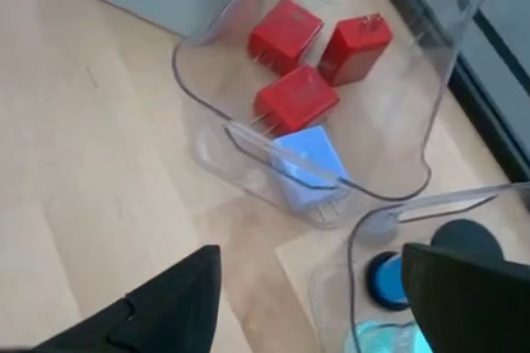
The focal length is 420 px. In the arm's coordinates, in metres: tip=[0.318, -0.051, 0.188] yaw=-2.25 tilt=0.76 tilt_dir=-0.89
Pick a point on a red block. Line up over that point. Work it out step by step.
Red block: pixel (283, 35)
Going straight down, the gripper lands at: (235, 325)
Gap right in the image ≈ 0.026 m
Gap up in the image ≈ 0.235 m
Image right, in the arm's axes = (cos(yaw), sin(yaw)) = (cos(-2.25), sin(-2.25)) = (-0.628, -0.778)
Image up, in the arm's axes = (-sin(yaw), cos(yaw)) = (0.778, -0.628)
Move = gap right × image right + gap up × image up = 0.026 × (-0.628, -0.778) + 0.235 × (0.778, -0.628) = (0.167, -0.168) m
New position = tip + move = (0.318, -0.051) + (0.167, -0.168) = (0.485, -0.219) m
Length of the move = √(0.167² + (-0.168)²) = 0.237 m
Already lined up (within 0.02 m)? 0.237 ≥ 0.02, so no
